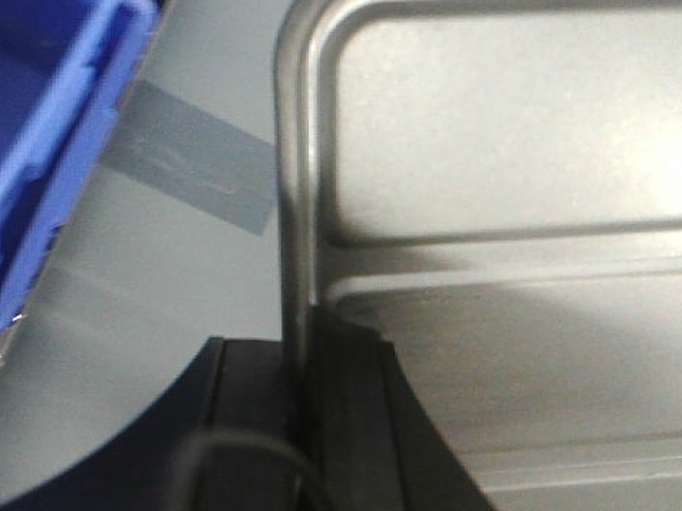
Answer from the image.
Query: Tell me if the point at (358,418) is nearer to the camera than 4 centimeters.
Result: No
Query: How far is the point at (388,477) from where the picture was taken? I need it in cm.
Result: 7.7 centimeters
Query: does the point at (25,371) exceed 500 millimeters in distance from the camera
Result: Yes
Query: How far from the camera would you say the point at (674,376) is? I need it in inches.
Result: 5.9 inches
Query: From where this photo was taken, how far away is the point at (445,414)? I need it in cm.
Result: 14.3 centimeters
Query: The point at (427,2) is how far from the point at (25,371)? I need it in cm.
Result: 93.1 centimeters
